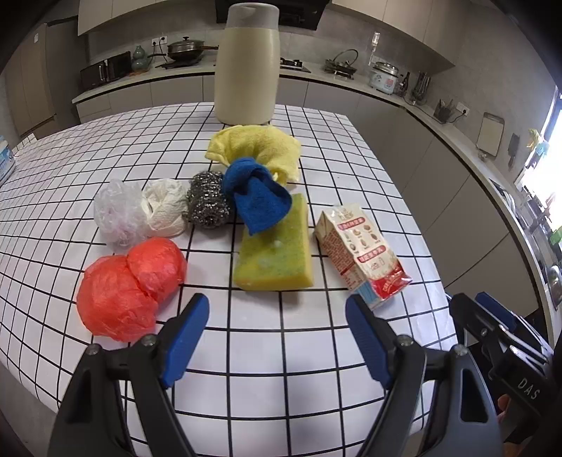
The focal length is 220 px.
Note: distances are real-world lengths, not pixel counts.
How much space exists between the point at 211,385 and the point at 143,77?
1967 mm

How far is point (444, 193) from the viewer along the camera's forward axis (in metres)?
1.08

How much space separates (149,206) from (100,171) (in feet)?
0.68

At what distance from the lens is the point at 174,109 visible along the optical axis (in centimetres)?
42.8

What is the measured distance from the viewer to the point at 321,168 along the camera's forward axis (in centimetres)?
32.2

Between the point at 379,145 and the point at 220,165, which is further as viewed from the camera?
the point at 379,145

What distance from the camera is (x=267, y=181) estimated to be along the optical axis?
0.19 metres

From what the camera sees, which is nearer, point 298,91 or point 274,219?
point 274,219

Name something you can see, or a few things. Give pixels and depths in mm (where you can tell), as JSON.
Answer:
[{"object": "cream jug", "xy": [248, 67], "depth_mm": 285}, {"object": "steel scourer", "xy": [207, 200], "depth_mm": 197}, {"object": "crushed milk carton", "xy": [362, 253], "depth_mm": 196}, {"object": "clear plastic bag", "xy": [118, 211]}, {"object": "crumpled red plastic bag", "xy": [130, 287], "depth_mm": 128}]

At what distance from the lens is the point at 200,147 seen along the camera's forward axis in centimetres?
32.4

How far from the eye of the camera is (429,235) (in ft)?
4.12

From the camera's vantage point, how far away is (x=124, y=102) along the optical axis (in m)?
1.18

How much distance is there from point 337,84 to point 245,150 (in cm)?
157.9

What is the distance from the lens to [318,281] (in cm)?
20.6

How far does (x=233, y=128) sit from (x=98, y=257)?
0.782 feet

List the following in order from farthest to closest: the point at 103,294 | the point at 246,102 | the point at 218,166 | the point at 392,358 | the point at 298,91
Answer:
the point at 298,91
the point at 246,102
the point at 218,166
the point at 103,294
the point at 392,358

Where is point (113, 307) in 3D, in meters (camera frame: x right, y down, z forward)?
(-0.113, 0.048, 0.114)

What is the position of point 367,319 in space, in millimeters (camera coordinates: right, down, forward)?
(43, 37, 88)
